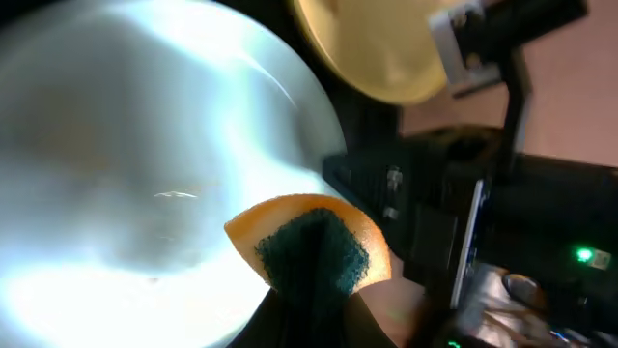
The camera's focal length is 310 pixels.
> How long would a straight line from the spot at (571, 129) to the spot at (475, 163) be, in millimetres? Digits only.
659
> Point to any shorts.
Not in the image.
